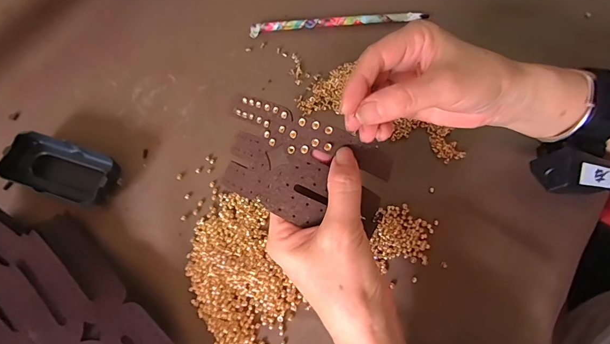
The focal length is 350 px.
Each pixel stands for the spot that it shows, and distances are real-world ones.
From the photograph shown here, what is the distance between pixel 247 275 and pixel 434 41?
230 millimetres

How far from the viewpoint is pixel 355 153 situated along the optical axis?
0.781 ft

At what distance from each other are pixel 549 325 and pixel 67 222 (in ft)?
1.383

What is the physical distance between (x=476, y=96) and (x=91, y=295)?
31.9 cm

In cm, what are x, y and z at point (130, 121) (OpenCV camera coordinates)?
(-18.7, -5.5, 38.1)

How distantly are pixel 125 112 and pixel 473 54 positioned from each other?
1.128ft

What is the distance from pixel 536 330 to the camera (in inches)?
10.66

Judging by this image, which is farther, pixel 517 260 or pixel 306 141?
pixel 517 260

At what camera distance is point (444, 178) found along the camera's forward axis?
12.76 inches

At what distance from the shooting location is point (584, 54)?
0.384m

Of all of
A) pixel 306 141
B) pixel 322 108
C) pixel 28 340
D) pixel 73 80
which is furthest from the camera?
pixel 73 80

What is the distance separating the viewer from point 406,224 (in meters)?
0.309

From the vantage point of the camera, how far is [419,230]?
306 mm

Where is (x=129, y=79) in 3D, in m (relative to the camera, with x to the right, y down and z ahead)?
(-0.198, -0.105, 0.402)

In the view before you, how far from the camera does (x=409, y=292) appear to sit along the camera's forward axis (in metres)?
0.288

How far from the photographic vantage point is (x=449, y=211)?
31.0 cm

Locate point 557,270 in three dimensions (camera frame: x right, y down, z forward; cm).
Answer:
(20.3, 7.9, 27.9)

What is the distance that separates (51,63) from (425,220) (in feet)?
1.462

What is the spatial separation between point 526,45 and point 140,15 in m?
0.458

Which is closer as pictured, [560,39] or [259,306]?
[259,306]

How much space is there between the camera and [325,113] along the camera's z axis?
363mm

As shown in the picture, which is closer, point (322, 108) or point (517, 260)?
point (517, 260)

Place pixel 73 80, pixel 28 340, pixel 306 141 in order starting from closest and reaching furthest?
pixel 306 141, pixel 28 340, pixel 73 80
